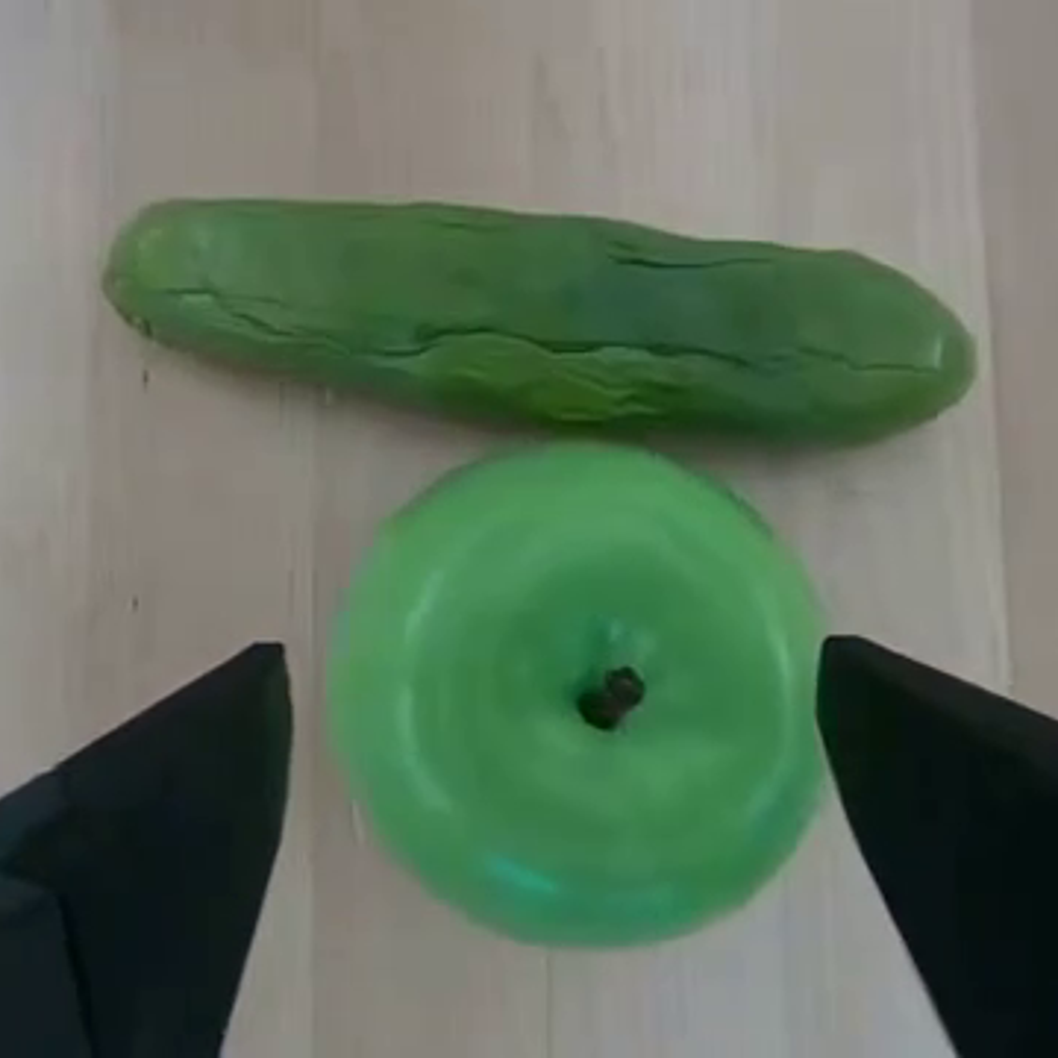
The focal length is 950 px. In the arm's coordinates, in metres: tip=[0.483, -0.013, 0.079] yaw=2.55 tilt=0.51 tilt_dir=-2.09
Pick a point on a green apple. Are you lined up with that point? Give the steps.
Green apple: pixel (574, 659)
Where the gripper would land: (547, 679)
Error right in the picture ≈ 0.003 m
Error up in the picture ≈ 0.002 m
Picture right, in the arm's axes = (cos(yaw), sin(yaw)) = (cos(2.55), sin(2.55)) = (-0.830, 0.558)
Picture up, in the arm's axes = (-sin(yaw), cos(yaw)) = (-0.558, -0.830)
Move = error right × picture right + error up × picture up = 0.003 × (-0.830, 0.558) + 0.002 × (-0.558, -0.830) = (-0.004, 0.000) m
New position = tip + move = (0.483, -0.013) + (-0.004, 0.000) = (0.479, -0.013) m
Length of the move = √((-0.004)² + 0.000²) = 0.004 m
Lined up (within 0.02 m)? 0.004 < 0.02, so yes
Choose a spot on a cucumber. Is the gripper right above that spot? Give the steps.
Cucumber: pixel (556, 321)
Where the gripper would land: (547, 679)
Error right in the picture ≈ 0.003 m
Error up in the picture ≈ 0.060 m
Picture right, in the arm's axes = (cos(yaw), sin(yaw)) = (cos(2.55), sin(2.55)) = (-0.830, 0.558)
Picture up, in the arm's axes = (-sin(yaw), cos(yaw)) = (-0.558, -0.830)
Move = error right × picture right + error up × picture up = 0.003 × (-0.830, 0.558) + 0.060 × (-0.558, -0.830) = (-0.036, -0.048) m
New position = tip + move = (0.483, -0.013) + (-0.036, -0.048) = (0.447, -0.061) m
Length of the move = √((-0.036)² + (-0.048)²) = 0.060 m
Lined up (within 0.02 m)? 0.060 ≥ 0.02, so no
